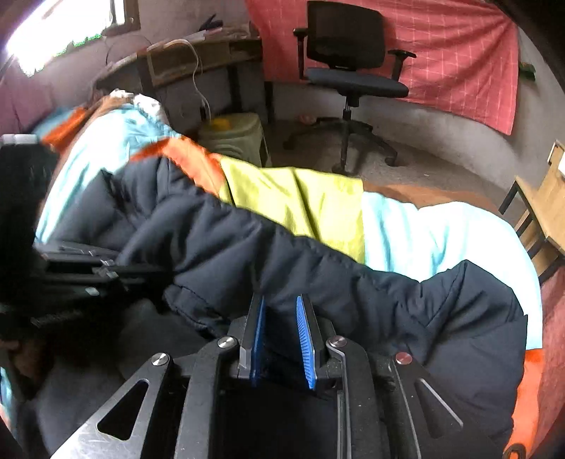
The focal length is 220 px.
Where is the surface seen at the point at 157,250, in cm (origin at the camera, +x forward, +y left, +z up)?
(16.3, 10.2, -0.4)

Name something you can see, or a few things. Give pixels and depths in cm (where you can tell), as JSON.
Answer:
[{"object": "desk", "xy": [219, 56]}, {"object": "pale bin", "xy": [236, 137], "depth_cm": 72.7}, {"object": "black office chair", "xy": [349, 64]}]

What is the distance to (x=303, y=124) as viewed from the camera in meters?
1.469

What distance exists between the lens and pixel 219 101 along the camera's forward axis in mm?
1339

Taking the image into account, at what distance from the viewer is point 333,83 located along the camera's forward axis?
74.3 cm

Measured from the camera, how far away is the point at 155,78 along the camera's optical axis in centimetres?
51.0

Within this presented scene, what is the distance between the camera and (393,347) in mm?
119

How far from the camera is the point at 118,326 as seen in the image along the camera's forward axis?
0.120 metres

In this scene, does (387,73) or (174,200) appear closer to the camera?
(174,200)

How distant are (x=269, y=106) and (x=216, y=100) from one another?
0.411 m

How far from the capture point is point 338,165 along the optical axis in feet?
3.476

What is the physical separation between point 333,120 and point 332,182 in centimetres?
112.4

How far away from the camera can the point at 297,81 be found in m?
1.158

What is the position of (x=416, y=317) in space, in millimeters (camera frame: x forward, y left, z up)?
(129, -101, -52)

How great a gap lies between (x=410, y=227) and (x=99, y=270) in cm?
30.4

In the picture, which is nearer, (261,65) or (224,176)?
(224,176)

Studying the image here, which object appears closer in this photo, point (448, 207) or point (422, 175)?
point (448, 207)

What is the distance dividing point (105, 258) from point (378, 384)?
0.197 meters
